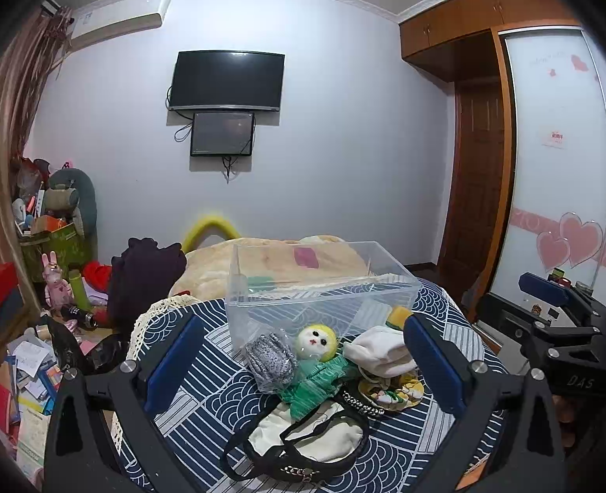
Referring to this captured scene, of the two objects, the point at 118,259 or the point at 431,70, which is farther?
the point at 431,70

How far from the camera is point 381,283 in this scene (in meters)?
0.414

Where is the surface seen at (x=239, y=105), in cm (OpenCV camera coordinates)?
(-40.1, -88.3, 128.8)

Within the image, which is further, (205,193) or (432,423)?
(205,193)

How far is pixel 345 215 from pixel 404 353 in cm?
167.2

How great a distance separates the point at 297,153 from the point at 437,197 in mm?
1472

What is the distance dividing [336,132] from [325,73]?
1.554 ft

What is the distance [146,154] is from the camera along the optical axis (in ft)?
4.091

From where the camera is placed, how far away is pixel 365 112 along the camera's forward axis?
5.287ft

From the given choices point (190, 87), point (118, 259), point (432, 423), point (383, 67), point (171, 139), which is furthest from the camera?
point (383, 67)

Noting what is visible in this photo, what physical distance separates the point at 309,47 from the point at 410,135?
1.116 m

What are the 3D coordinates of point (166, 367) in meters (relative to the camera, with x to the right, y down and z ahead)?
(-0.049, 0.043, 0.068)

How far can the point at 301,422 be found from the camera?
0.183m

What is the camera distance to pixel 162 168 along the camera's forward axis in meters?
1.318

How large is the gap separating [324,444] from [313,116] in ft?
5.683

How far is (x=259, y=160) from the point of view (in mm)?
1513

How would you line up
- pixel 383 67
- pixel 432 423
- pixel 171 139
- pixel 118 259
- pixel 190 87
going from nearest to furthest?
pixel 432 423
pixel 118 259
pixel 190 87
pixel 171 139
pixel 383 67

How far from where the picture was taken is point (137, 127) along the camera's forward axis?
3.802ft

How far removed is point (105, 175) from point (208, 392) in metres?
1.692

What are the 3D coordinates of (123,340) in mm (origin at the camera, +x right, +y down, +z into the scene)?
(-544, 284, 541)

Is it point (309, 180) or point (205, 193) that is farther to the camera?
point (309, 180)

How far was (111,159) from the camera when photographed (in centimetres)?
115.9

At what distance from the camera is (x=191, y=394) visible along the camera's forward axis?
20.8 cm
